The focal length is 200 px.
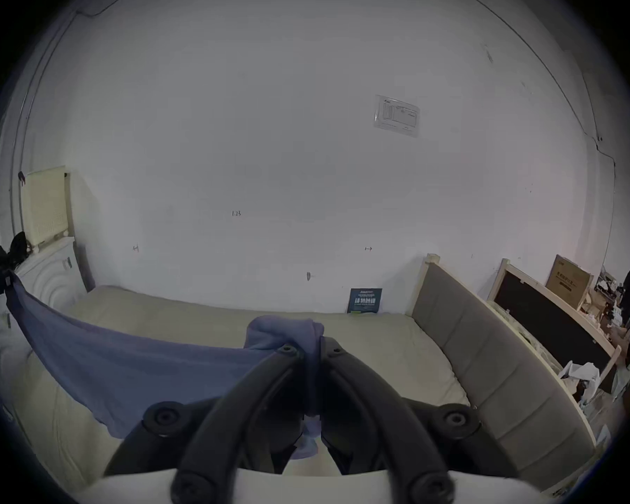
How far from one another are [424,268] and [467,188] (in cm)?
52.0

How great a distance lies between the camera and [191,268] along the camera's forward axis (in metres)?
0.873

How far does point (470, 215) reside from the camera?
904mm

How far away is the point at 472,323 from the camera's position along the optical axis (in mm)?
541

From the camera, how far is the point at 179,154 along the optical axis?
67.9 cm

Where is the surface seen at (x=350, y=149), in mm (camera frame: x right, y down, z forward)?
(149, -431, 752)

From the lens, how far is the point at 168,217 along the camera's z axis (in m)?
0.772

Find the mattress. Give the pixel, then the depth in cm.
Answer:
[234,317], 85.6 cm

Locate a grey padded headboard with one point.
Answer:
[488,365]

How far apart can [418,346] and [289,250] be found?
721 mm

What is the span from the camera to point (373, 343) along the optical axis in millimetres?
774

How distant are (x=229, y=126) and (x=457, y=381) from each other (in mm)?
1343

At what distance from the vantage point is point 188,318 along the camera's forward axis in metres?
0.785

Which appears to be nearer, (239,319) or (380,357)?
(380,357)

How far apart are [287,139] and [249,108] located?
0.721 ft

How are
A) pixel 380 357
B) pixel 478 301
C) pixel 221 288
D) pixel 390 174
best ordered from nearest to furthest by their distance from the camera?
1. pixel 478 301
2. pixel 380 357
3. pixel 390 174
4. pixel 221 288

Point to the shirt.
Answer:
(124, 365)

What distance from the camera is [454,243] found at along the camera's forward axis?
95.5 cm

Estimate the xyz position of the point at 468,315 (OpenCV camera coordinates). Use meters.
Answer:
(0.574, 0.235, 0.572)

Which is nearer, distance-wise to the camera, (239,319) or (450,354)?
(450,354)
